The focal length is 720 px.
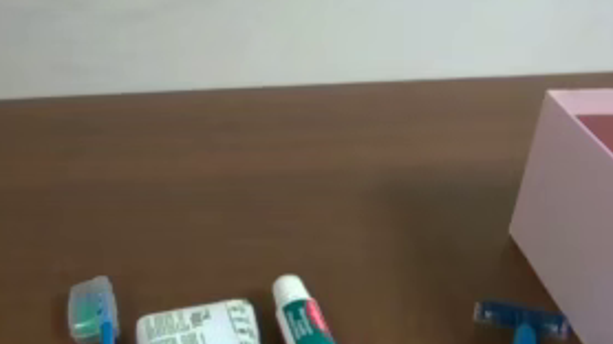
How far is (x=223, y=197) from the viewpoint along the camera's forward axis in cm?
47.5

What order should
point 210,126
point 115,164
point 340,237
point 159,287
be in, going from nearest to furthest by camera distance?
point 159,287
point 340,237
point 115,164
point 210,126

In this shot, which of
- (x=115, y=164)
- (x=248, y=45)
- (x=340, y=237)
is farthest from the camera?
(x=248, y=45)

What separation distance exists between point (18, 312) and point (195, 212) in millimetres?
134

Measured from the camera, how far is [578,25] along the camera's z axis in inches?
26.91

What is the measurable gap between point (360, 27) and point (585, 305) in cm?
33.5

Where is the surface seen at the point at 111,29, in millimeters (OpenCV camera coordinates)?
(-166, -120, 592)

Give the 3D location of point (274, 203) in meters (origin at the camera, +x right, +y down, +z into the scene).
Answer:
(-0.023, 0.021, 0.473)

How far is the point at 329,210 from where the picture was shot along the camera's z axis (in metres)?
0.47

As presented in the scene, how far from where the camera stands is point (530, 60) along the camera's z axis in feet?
2.27

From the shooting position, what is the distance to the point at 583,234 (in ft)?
1.25

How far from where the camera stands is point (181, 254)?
416 millimetres

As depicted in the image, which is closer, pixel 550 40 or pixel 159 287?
pixel 159 287

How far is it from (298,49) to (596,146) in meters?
0.32

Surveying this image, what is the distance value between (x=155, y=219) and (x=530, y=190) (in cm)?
22.3

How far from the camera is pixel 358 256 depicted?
42.7cm

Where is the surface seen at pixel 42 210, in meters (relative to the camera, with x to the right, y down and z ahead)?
(-0.172, 0.025, 0.446)

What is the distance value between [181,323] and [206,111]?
0.30m

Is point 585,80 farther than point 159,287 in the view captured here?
Yes

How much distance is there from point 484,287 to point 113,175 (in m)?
0.25

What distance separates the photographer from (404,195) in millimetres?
493

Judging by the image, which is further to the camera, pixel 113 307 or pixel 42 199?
pixel 42 199

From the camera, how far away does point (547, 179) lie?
0.41m
